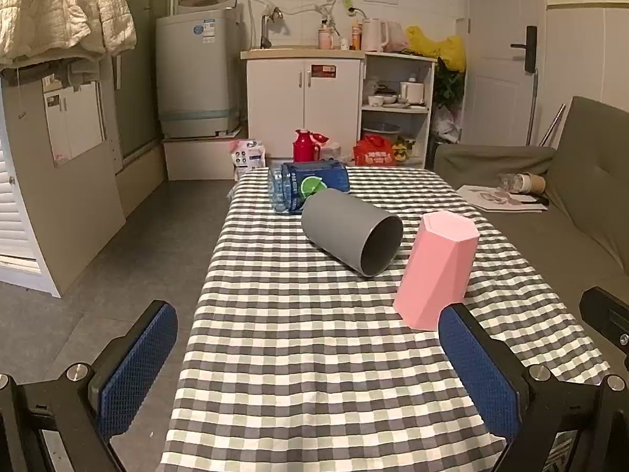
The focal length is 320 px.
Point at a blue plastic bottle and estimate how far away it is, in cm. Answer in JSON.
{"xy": [291, 182], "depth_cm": 43.9}
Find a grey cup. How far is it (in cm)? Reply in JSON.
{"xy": [360, 234], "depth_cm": 31.1}
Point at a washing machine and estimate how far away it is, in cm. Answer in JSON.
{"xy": [198, 43], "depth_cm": 162.4}
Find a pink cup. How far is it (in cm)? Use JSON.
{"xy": [436, 278], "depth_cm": 24.3}
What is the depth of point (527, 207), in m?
0.950
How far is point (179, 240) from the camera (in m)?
1.351
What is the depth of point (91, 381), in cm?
5.9
